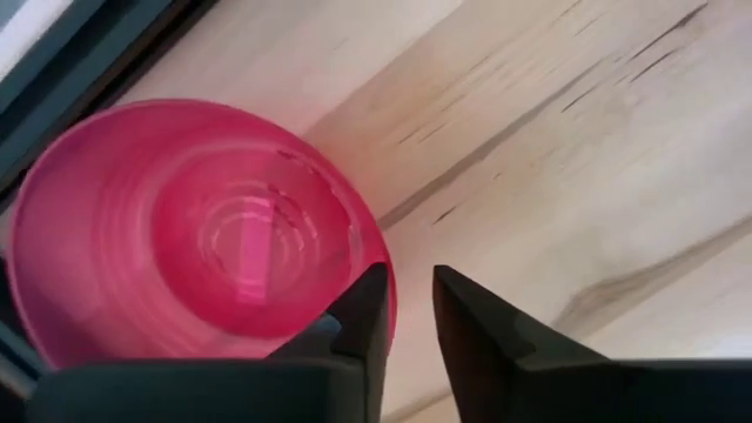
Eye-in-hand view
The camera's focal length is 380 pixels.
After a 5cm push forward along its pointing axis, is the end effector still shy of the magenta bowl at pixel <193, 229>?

nope

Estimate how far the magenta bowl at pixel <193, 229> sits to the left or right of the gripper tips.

Relative to the jaws, the side-to-side position of the magenta bowl at pixel <193, 229> is 8.2cm to the left.

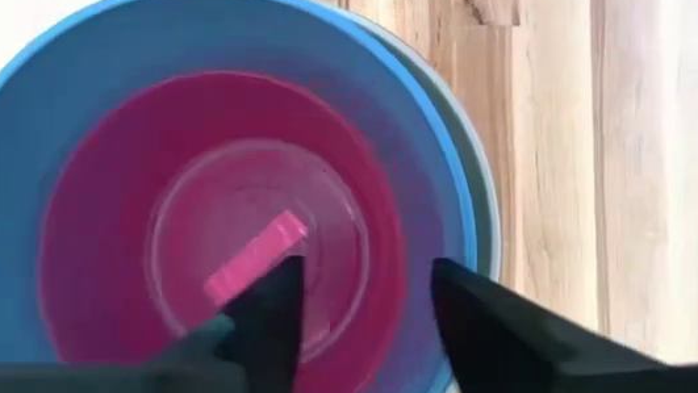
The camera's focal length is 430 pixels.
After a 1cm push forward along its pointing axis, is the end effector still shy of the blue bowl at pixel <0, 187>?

yep

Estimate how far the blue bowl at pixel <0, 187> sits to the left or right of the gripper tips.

Relative to the jaws, the side-to-side position of the blue bowl at pixel <0, 187> is 11.1cm to the left.

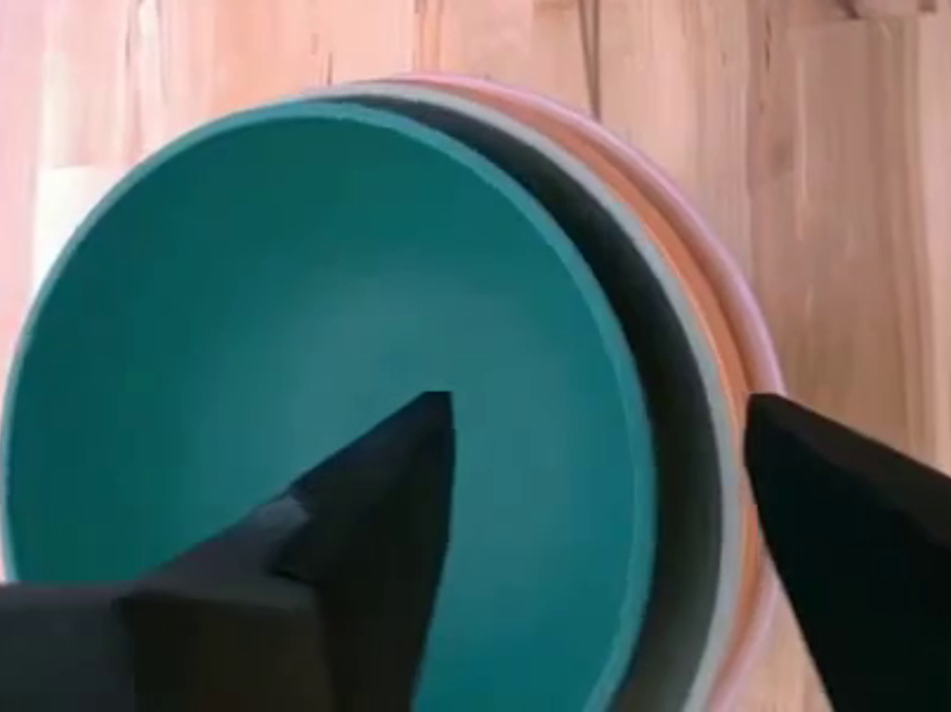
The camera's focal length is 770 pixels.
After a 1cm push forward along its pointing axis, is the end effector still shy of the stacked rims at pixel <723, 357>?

yep

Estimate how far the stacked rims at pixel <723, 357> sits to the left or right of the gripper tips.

Relative to the jaws, the side-to-side position of the stacked rims at pixel <723, 357> is 2.4cm to the right.

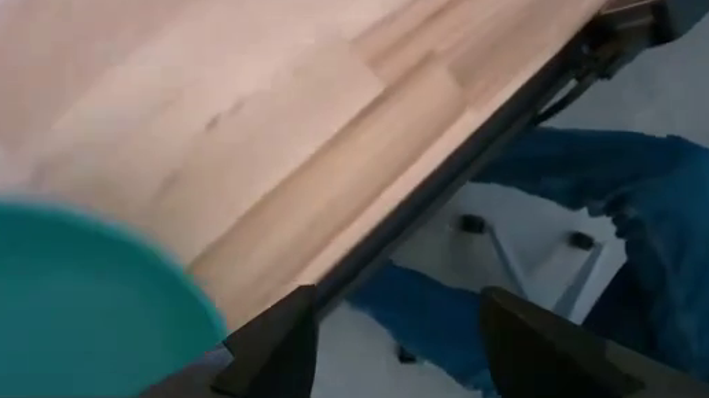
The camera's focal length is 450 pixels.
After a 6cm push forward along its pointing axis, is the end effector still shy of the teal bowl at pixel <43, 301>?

yep

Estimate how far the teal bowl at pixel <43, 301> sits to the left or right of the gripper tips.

Relative to the jaws, the side-to-side position of the teal bowl at pixel <43, 301> is 16.0cm to the left.

